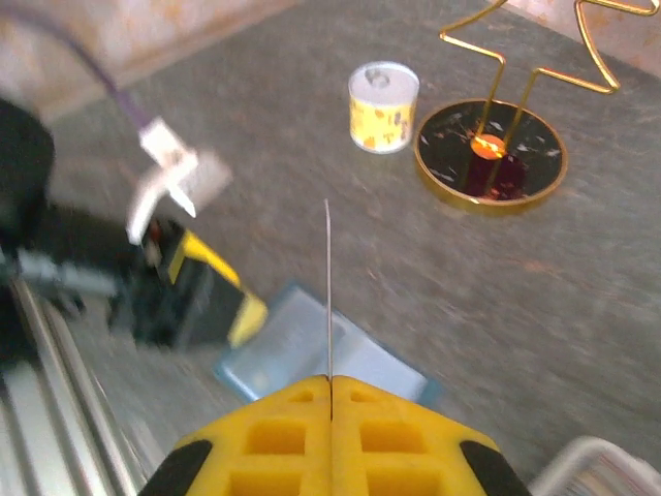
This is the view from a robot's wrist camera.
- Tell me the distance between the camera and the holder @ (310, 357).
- 325 mm
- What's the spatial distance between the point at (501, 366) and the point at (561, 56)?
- 439 mm
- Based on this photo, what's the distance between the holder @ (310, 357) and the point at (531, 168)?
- 287 mm
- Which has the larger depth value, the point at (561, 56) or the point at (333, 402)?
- the point at (561, 56)
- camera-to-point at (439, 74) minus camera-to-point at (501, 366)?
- 202 mm
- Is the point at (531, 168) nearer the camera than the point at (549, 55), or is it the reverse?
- the point at (531, 168)
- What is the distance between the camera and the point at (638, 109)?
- 471 mm
